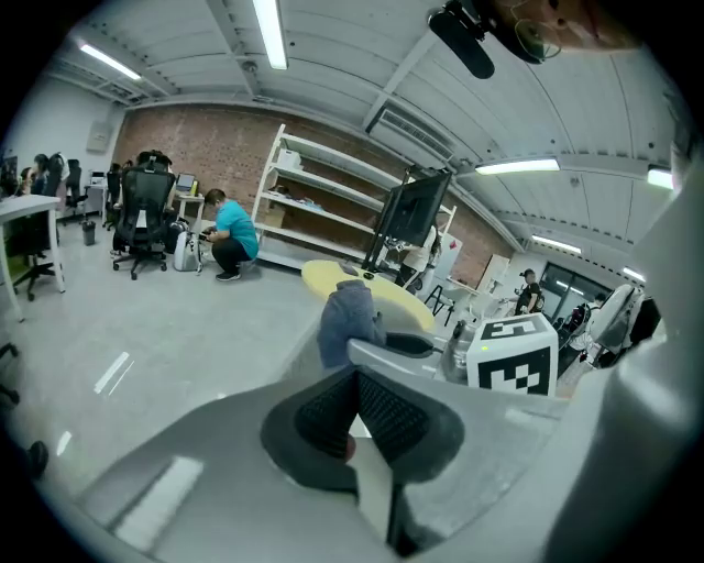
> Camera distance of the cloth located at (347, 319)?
18.8 centimetres
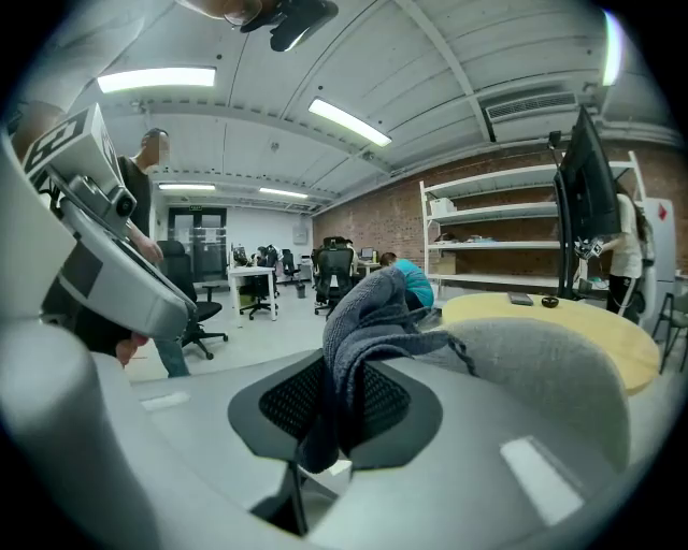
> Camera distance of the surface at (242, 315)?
235.5 centimetres
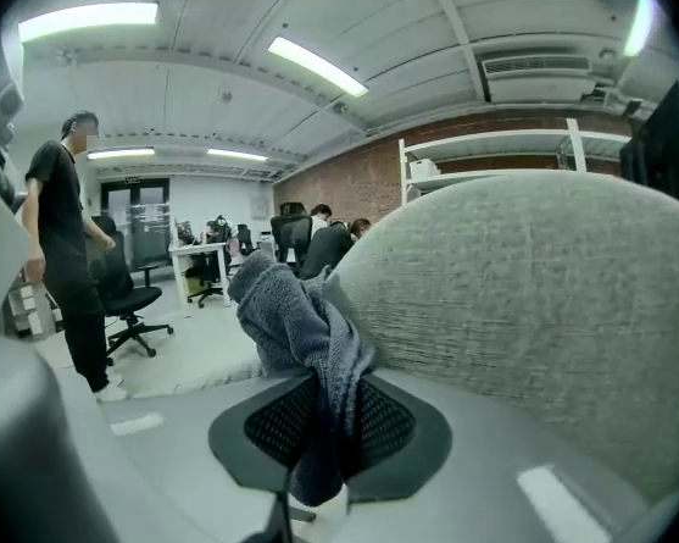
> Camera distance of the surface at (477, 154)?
186.3 centimetres
